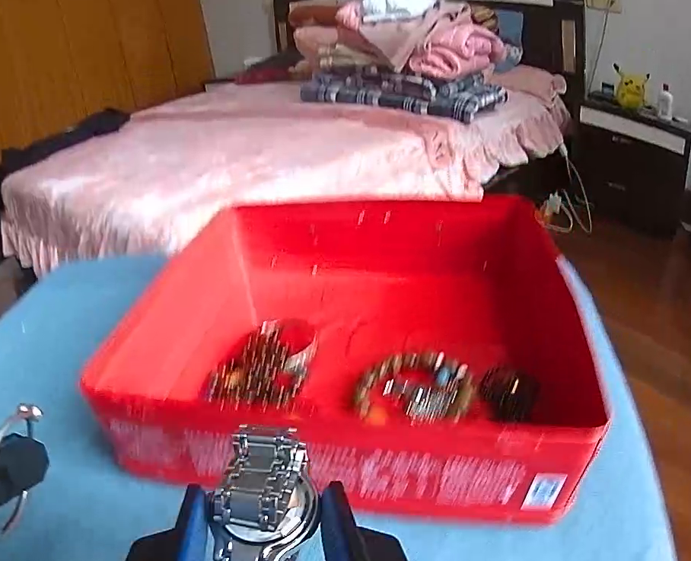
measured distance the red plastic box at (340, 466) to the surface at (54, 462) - 18.8 centimeters.
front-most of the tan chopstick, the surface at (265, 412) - Tan chopstick not visible.
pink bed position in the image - (264, 154)
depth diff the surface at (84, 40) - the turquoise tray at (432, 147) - Can't see any turquoise tray.
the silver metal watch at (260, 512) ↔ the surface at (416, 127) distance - 116.1 centimeters.
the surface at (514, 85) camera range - 174.9 centimeters.
